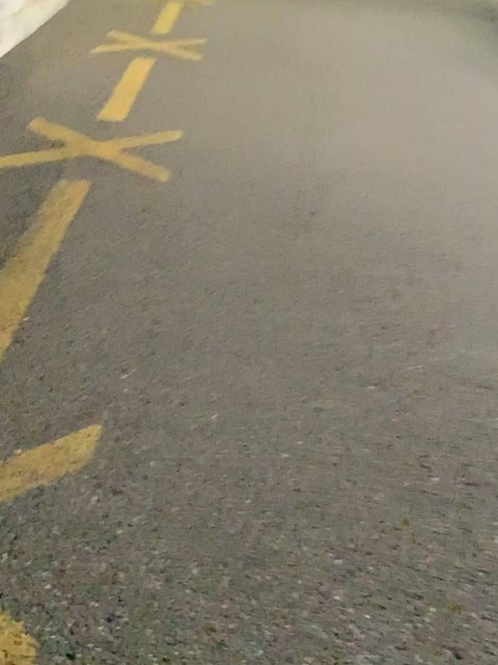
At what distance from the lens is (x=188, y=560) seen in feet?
7.76

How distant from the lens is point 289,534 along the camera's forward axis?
8.09 feet

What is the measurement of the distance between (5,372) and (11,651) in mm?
1141

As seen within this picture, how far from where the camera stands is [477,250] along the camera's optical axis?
14.0ft

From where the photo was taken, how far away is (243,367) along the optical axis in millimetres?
3213

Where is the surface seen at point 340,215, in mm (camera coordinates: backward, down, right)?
(-4533, -497, 388)

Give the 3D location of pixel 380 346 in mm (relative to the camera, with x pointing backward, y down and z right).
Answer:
(-3409, 45, 417)

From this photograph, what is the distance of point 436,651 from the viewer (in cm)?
214

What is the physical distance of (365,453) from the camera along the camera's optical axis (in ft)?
9.23

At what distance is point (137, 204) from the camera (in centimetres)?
447

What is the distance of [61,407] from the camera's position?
2.92 m

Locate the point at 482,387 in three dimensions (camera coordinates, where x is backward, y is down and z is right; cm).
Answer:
(-320, 16, 69)

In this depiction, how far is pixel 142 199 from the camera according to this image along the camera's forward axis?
4.53 meters
